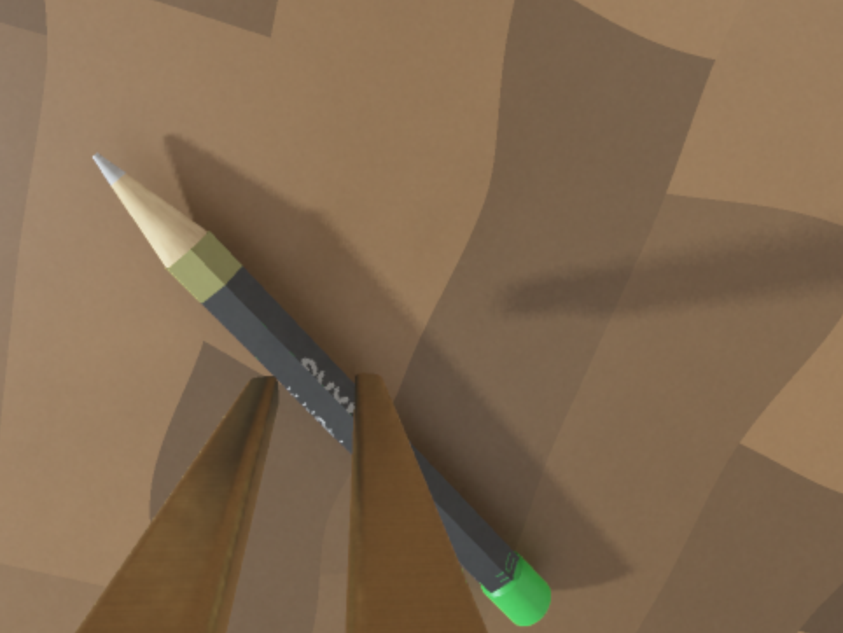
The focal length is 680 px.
[request] For the surface at (684, 534), what's the left/right correction for the gripper?
[reply] Right: 2.9 inches
[request] If the end effector should aim straight at the surface at (317, 21), what in-plane move is needed?
[reply] Right: 0.0 inches, then up: 2.1 inches
[request] From what the wrist cam shows, up or down to be dead-on the surface at (684, 534)?
[reply] Down
